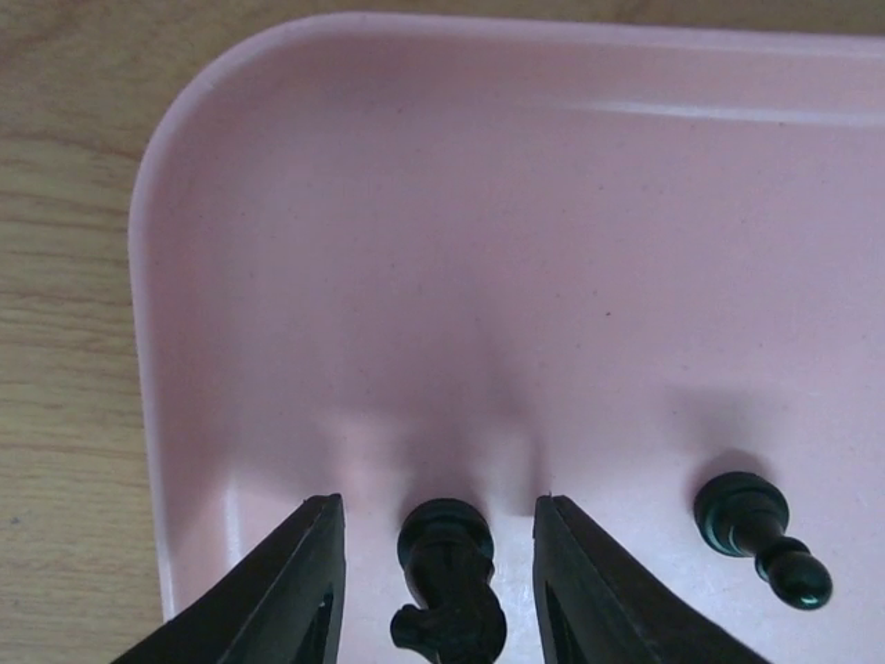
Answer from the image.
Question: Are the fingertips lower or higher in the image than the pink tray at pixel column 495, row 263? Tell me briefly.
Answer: The fingertips are lower in the image.

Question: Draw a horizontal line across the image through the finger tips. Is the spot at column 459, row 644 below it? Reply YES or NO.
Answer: YES.

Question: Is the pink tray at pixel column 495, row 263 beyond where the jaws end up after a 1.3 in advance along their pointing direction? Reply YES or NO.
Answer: NO

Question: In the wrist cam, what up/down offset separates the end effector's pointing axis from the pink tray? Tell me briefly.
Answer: Moving 1.7 in up aligns it.

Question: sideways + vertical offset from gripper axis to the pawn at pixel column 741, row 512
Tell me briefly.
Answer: 2.0 in to the right and 0.2 in up, roughly.

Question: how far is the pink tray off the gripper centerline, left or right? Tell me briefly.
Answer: That's 0.4 in to the right.

